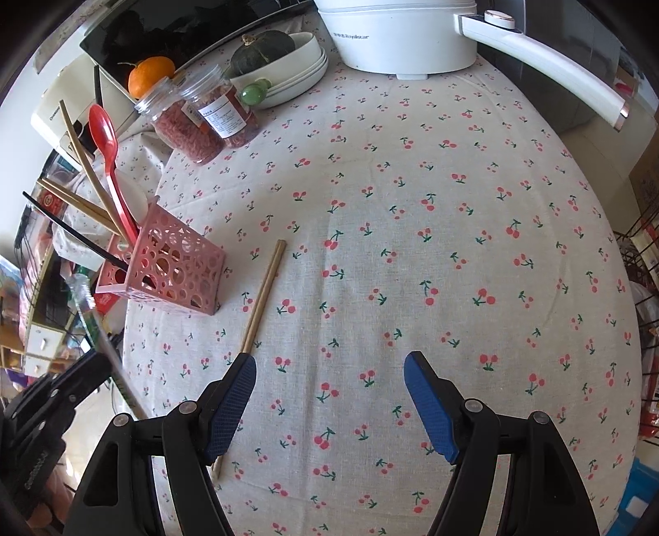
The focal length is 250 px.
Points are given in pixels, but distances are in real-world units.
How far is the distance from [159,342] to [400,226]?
28.1 centimetres

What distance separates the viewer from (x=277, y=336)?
0.197m

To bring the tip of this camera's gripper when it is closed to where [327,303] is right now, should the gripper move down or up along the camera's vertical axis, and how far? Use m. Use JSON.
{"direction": "up", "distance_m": 0.026}

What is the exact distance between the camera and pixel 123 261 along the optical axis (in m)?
0.178

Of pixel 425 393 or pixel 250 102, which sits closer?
pixel 425 393

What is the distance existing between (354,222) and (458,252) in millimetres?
88

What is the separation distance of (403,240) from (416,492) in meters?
0.189

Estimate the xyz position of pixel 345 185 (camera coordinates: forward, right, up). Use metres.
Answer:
(0.220, 0.013, 0.096)

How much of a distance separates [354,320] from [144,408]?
27.6 cm

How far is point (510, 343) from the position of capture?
0.141 meters

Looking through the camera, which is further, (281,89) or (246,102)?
(281,89)

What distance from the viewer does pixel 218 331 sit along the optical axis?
0.711 ft

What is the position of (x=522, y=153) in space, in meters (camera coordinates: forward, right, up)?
(0.173, 0.190, 0.136)

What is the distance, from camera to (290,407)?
0.176 meters

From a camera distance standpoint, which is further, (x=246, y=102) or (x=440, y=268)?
(x=246, y=102)

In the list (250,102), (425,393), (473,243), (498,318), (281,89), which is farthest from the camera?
(281,89)

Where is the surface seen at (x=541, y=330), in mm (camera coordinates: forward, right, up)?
(134, 150, -29)

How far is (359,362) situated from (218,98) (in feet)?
1.040

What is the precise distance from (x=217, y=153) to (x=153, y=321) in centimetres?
24.5

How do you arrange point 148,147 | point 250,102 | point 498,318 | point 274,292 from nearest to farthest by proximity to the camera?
point 498,318 → point 274,292 → point 250,102 → point 148,147

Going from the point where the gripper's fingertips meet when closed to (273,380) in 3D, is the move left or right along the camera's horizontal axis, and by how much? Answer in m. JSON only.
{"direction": "left", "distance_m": 0.047}

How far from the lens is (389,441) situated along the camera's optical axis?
0.148 meters

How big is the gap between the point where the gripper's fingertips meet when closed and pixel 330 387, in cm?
5.4

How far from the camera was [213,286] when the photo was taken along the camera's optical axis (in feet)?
0.739

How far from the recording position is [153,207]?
0.495 ft

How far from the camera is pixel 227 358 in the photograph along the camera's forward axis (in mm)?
206

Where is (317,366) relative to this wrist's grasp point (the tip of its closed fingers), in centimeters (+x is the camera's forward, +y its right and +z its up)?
(5.1, -1.1, -1.9)
